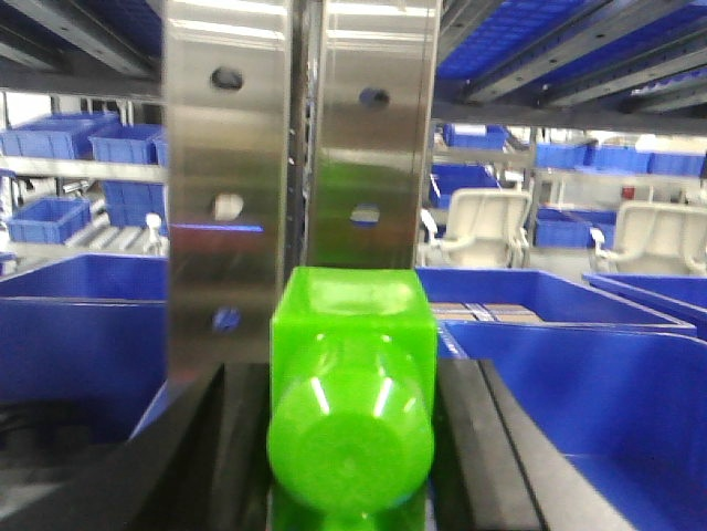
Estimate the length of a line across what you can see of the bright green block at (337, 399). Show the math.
True span ~ 3.0 cm
Edges: (271, 397), (433, 402)
Span in pixels = sqrt((433 - 271)**2 + (402 - 397)**2) = 162 px
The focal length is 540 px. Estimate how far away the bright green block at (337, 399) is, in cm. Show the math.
Depth = focal length * true span / span in pixels = 540 * 3.0 / 162 = 10.0 cm
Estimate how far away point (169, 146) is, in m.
0.208
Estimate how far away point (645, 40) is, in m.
0.670
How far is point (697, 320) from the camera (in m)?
0.788
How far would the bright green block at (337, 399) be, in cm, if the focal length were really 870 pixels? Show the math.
Depth = focal length * true span / span in pixels = 870 * 3.0 / 162 = 16.1 cm
